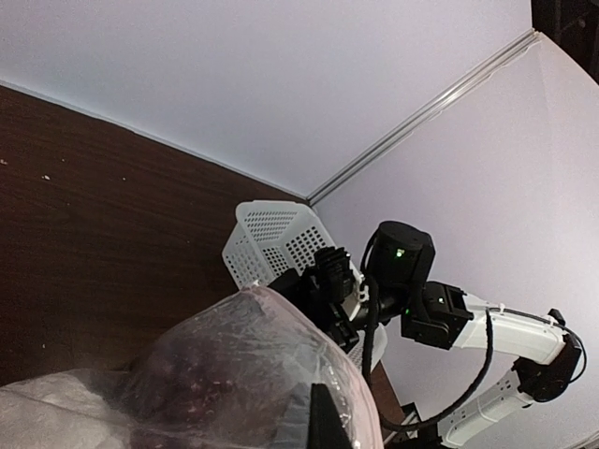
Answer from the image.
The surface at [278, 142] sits 0.772 m from the camera.
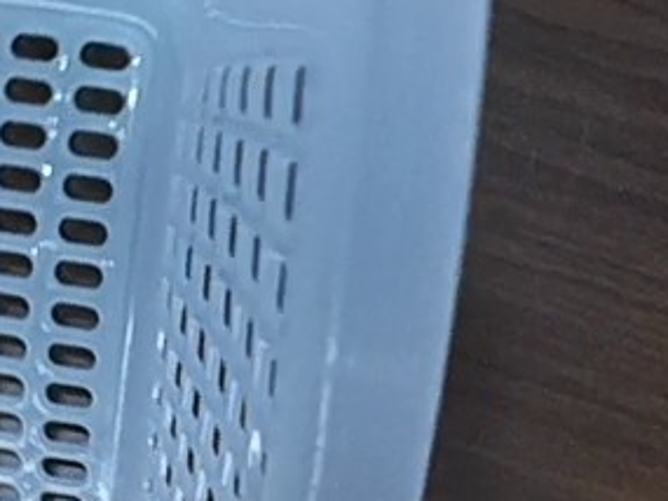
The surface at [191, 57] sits 0.141 m from the camera.
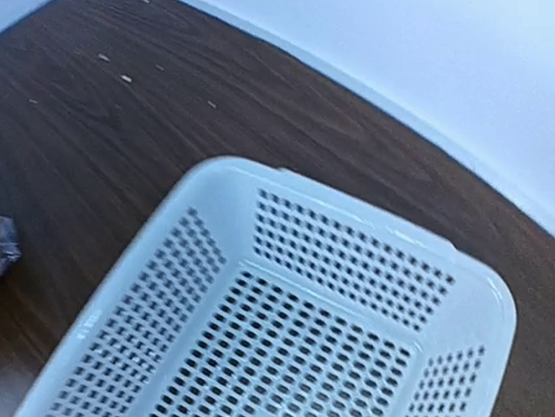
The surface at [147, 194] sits 0.450 m from the camera.
